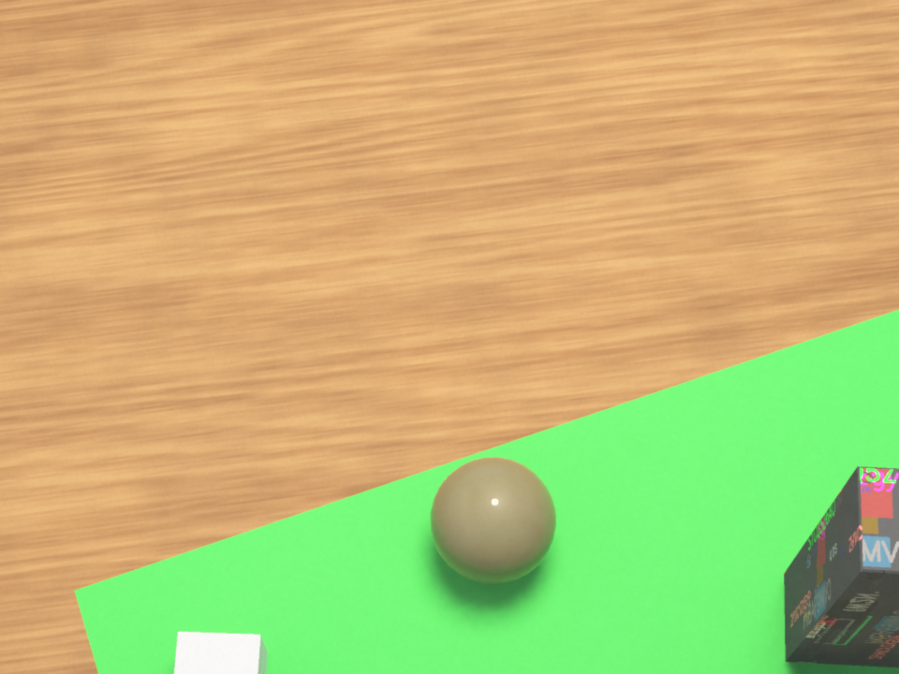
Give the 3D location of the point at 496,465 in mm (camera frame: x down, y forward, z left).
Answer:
(57, 815, -21)

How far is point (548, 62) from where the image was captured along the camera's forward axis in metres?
0.948

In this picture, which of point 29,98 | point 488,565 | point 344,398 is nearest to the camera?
point 488,565

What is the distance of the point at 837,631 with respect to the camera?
772 mm

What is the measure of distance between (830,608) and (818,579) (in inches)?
1.08

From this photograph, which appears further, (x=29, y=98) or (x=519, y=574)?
(x=29, y=98)

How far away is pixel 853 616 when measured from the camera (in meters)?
0.746

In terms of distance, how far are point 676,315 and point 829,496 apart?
114 millimetres

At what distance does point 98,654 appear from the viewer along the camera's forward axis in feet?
2.731

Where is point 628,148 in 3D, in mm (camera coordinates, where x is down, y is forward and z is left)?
(-95, 930, -90)

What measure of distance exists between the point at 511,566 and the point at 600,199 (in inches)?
8.20

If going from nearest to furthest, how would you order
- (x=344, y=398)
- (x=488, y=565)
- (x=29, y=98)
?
(x=488, y=565)
(x=344, y=398)
(x=29, y=98)

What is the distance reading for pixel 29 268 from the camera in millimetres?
904

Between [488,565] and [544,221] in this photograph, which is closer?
[488,565]

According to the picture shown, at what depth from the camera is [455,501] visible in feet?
2.648

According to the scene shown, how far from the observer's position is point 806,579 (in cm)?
78.9

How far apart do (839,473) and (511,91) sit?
254 millimetres

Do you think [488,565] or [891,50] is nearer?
[488,565]

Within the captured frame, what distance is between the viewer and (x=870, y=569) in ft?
2.237

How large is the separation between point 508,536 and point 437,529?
0.112 ft

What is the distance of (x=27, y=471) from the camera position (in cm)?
86.5

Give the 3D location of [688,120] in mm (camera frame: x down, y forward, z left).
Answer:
(-110, 936, -122)

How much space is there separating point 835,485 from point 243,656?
28.7 centimetres
